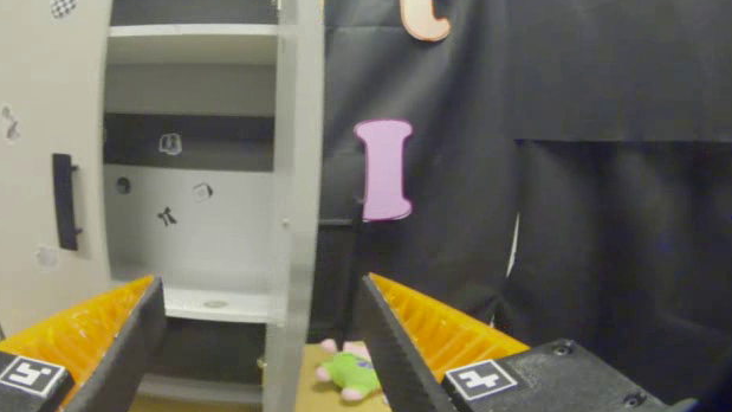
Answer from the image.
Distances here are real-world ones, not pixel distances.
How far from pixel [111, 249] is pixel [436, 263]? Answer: Roughly 83.3cm
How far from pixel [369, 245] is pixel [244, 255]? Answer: Roughly 36.0cm
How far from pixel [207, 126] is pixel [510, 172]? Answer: Roughly 83.5cm
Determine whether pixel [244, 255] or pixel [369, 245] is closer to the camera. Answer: Pixel [244, 255]
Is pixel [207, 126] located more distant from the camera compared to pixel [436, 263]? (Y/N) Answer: N
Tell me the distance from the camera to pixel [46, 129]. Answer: Roughly 34.6cm
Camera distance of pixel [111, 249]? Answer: Roughly 68.1cm
